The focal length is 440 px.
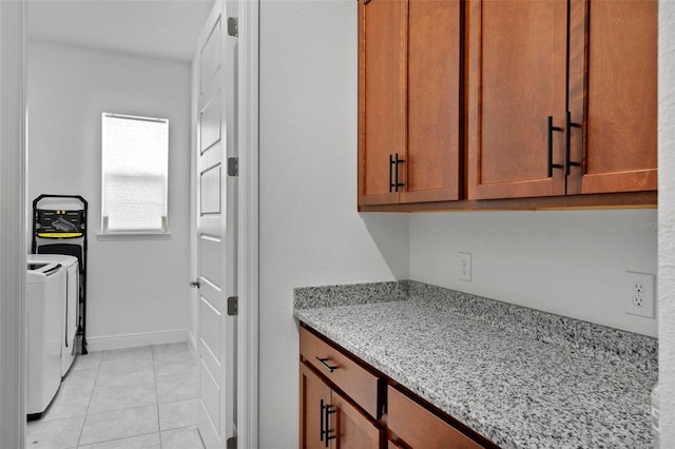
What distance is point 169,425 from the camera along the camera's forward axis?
2607mm

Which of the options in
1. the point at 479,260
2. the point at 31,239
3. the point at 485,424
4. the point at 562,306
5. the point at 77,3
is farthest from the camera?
the point at 31,239

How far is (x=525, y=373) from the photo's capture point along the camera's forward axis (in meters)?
1.08

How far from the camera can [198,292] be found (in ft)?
8.06

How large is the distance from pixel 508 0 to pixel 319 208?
101 cm

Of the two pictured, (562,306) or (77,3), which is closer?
(562,306)

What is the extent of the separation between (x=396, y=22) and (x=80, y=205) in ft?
11.2

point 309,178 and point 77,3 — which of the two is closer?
point 309,178

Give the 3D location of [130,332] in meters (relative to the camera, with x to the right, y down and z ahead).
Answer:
(-1.93, 1.00, 4.10)

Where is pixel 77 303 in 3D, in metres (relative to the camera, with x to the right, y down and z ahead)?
(-2.15, 0.65, 3.65)

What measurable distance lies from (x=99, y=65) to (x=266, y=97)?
2977mm

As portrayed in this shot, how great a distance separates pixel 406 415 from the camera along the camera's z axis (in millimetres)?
1119

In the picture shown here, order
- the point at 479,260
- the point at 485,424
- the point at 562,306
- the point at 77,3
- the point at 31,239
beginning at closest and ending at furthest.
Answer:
the point at 485,424, the point at 562,306, the point at 479,260, the point at 77,3, the point at 31,239

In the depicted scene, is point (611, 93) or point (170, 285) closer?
point (611, 93)

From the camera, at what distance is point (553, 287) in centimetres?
137

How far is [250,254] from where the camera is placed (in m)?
1.72

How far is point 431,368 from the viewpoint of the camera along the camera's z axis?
1120 mm

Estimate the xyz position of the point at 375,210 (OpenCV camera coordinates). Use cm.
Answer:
(16, -6, 182)

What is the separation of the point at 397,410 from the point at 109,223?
3.62 metres

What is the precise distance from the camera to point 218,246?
200 centimetres

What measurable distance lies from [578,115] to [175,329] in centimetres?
410

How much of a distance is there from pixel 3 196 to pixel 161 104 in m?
2.93

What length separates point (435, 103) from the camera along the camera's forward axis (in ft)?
4.66
